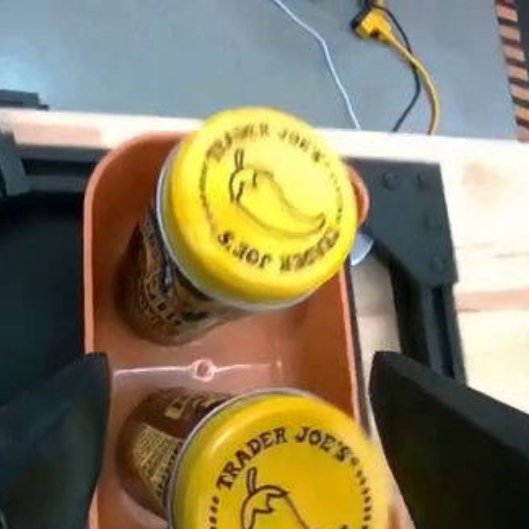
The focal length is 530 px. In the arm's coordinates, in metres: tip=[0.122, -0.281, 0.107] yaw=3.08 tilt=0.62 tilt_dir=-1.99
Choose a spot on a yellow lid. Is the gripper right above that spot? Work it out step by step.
Yellow lid: pixel (279, 507)
Going straight down, the gripper lands at: (199, 387)
Offset right in the image ≈ 0.009 m
Offset up in the image ≈ -0.027 m
Image right, in the arm's axes = (cos(yaw), sin(yaw)) = (cos(3.08), sin(3.08)) = (-0.998, 0.062)
Image up, in the arm's axes = (-sin(yaw), cos(yaw)) = (-0.062, -0.998)
Move = offset right · image right + offset up · image up = 0.009 · (-0.998, 0.062) + (-0.027) · (-0.062, -0.998) = (-0.007, 0.028) m
New position = tip + move = (0.122, -0.281) + (-0.007, 0.028) = (0.115, -0.253) m
Length of the move = √((-0.007)² + 0.028²) = 0.029 m
Lined up (within 0.02 m)? 0.029 ≥ 0.02, so no
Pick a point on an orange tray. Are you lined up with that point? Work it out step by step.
Orange tray: pixel (279, 349)
Going straight down, the gripper lands at: (199, 387)
Offset right in the image ≈ 0.051 m
Offset up in the image ≈ 0.018 m
Image right, in the arm's axes = (cos(yaw), sin(yaw)) = (cos(3.08), sin(3.08)) = (-0.998, 0.062)
Image up, in the arm's axes = (-sin(yaw), cos(yaw)) = (-0.062, -0.998)
Move = offset right · image right + offset up · image up = 0.051 · (-0.998, 0.062) + 0.018 · (-0.062, -0.998) = (-0.052, -0.015) m
New position = tip + move = (0.122, -0.281) + (-0.052, -0.015) = (0.070, -0.296) m
Length of the move = √((-0.052)² + (-0.015)²) = 0.054 m
Lined up (within 0.02 m)? 0.054 ≥ 0.02, so no
